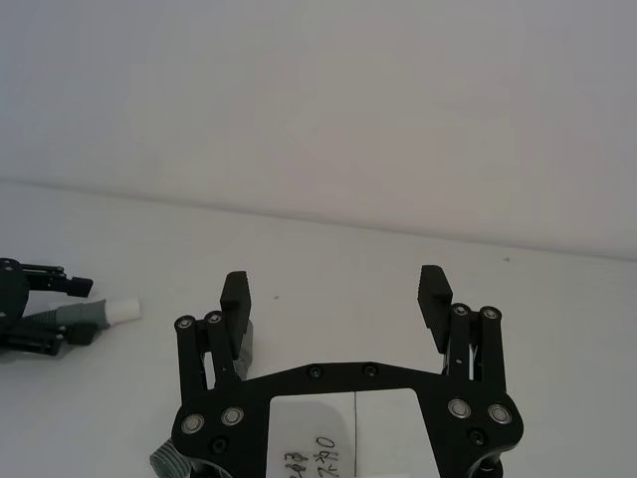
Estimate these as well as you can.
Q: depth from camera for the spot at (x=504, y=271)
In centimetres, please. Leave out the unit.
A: 42.7
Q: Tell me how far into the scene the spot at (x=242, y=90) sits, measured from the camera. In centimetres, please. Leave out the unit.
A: 43.6
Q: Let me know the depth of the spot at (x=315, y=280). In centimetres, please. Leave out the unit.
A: 40.1
